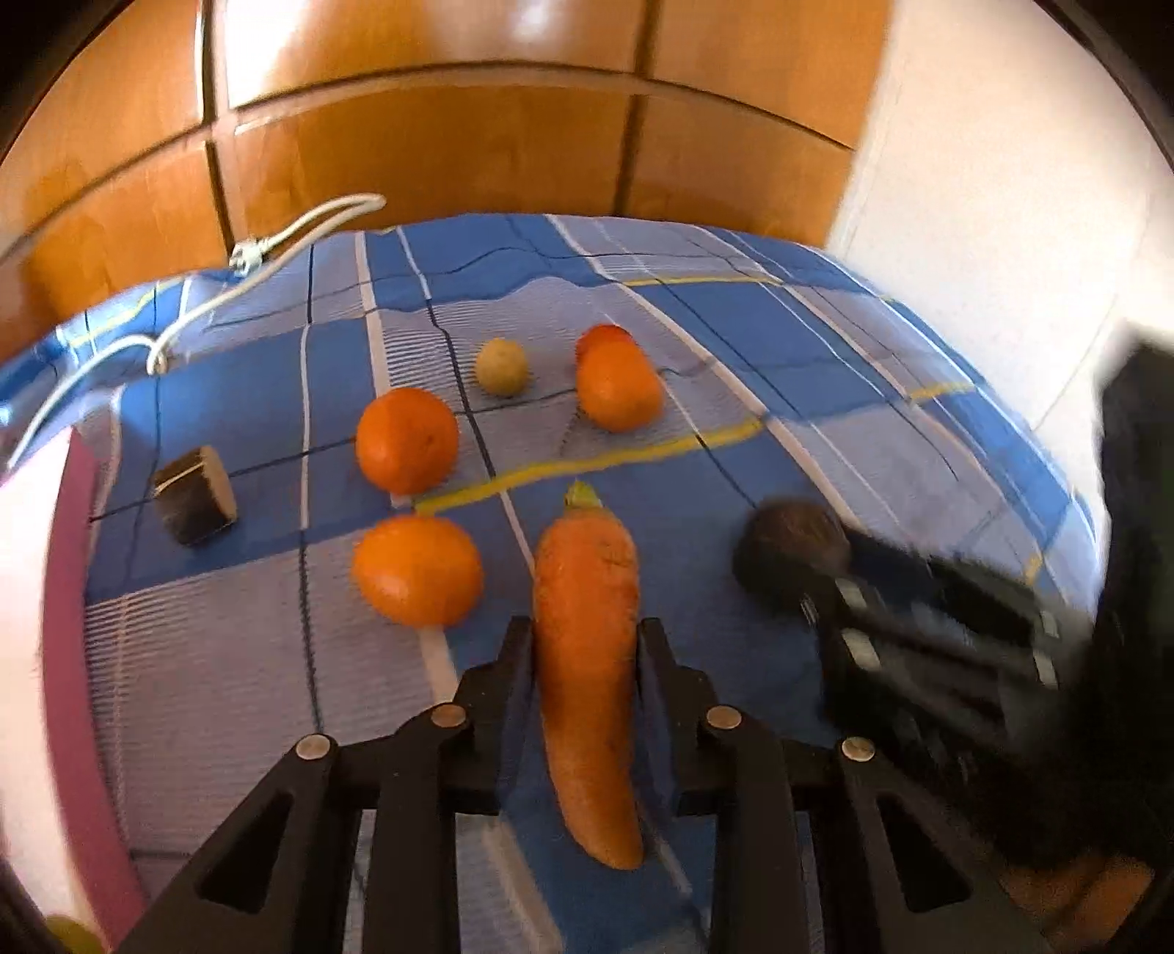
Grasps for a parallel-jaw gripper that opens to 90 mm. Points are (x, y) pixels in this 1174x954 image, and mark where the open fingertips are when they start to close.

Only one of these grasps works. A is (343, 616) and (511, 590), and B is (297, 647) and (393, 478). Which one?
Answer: A

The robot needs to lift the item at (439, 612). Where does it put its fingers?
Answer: [[387, 693], [461, 499]]

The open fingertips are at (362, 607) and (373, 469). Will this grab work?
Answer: No

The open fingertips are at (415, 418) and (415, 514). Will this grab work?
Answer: Yes

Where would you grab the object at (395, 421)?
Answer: [[338, 457], [495, 464]]

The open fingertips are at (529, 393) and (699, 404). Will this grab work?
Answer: Yes

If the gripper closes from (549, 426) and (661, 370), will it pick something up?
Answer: Yes

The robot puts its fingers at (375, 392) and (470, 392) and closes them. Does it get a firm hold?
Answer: No

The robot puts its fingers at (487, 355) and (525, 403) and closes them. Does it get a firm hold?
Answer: Yes

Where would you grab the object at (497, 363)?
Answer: [[452, 382], [551, 378]]

